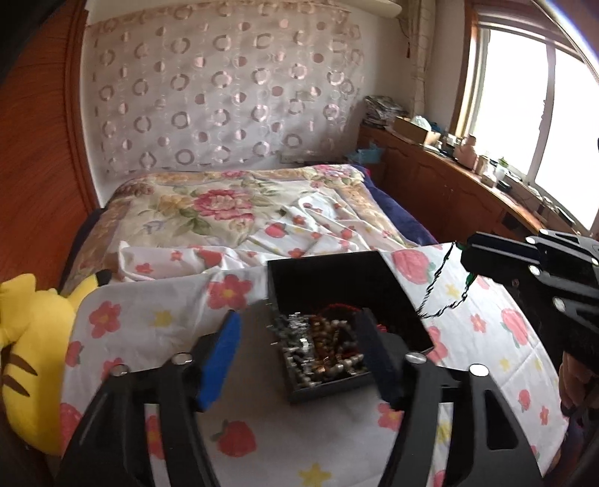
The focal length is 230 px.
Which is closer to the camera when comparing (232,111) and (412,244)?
(412,244)

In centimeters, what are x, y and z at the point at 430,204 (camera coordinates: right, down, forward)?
(91.2, -34.8, 138.6)

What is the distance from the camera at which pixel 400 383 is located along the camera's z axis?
0.215 ft

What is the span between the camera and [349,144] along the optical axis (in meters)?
1.991

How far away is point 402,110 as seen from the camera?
164.9cm

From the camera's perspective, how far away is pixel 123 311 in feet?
0.699

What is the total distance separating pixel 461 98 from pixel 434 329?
199.4cm

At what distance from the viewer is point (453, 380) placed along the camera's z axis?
0.204 feet

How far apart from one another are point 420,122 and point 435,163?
1.277ft

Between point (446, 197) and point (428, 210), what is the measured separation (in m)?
0.183

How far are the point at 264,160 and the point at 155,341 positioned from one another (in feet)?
6.375

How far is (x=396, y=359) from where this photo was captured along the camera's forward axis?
75 millimetres

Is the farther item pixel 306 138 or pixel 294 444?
pixel 306 138

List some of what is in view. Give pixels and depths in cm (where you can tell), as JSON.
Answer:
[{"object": "cluttered wooden cabinet", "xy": [468, 187], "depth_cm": 106.8}, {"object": "floral quilt", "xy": [225, 199], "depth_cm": 96.3}, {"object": "yellow plush toy", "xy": [26, 337]}]

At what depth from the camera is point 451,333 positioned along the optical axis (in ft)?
0.776

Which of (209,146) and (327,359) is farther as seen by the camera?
(209,146)

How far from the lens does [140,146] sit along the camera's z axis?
1.394 metres

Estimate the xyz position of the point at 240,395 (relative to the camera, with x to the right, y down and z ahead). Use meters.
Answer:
(-0.052, 0.125, 0.173)
